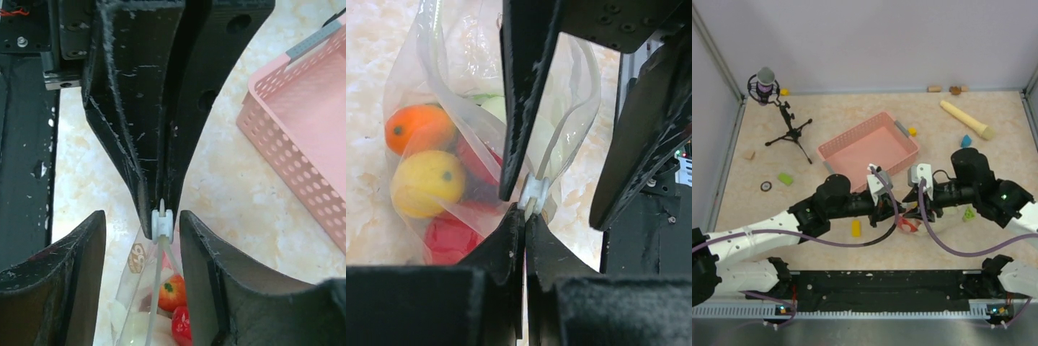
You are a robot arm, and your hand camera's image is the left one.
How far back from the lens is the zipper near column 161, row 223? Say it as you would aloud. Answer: Fourteen centimetres
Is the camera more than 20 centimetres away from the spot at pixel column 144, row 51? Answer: No
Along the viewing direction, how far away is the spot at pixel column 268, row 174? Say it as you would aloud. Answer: Forty centimetres
